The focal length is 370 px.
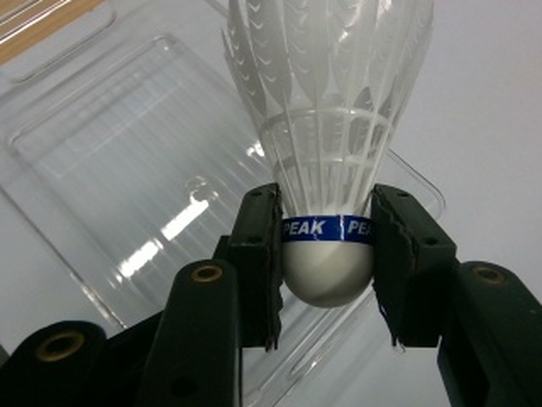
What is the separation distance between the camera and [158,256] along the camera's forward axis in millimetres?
247

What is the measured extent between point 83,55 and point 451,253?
1.035 feet

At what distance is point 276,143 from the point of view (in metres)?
0.09

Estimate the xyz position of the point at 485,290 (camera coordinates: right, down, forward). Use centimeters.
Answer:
(3.9, 1.6, 6.5)

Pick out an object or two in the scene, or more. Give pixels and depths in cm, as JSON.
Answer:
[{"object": "white shuttlecock", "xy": [327, 128], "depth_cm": 8.8}]

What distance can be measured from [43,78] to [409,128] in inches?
11.22

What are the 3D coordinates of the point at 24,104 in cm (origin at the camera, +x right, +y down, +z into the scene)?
(-18.2, -7.3, 27.9)

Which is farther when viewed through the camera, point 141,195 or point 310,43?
point 141,195

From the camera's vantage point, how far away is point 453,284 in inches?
2.81

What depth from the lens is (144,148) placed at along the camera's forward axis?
272 millimetres

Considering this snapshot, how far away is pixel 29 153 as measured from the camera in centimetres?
26.7

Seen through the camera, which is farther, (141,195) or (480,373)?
(141,195)

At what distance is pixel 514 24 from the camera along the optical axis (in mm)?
322

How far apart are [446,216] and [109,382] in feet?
0.84

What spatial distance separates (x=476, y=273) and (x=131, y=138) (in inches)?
10.10

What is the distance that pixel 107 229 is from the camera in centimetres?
25.2

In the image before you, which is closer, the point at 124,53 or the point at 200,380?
the point at 200,380

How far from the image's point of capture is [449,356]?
2.77 inches
